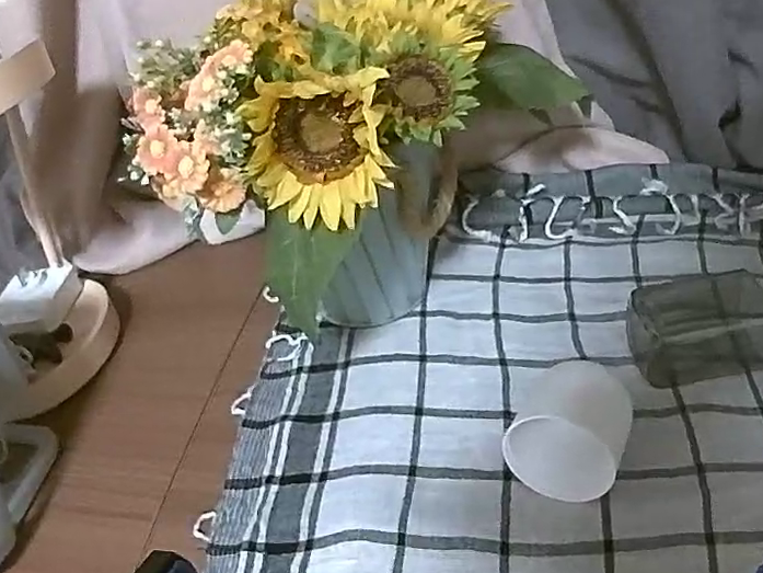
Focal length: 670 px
Input: Suppose a robot drags the white cup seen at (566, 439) a little to the left. Relative to the image, is that toward the centre or away from the centre?
Output: Toward the centre
Input: If you stood in front of the camera looking at it, would the white cup be on your left?
Output: Yes
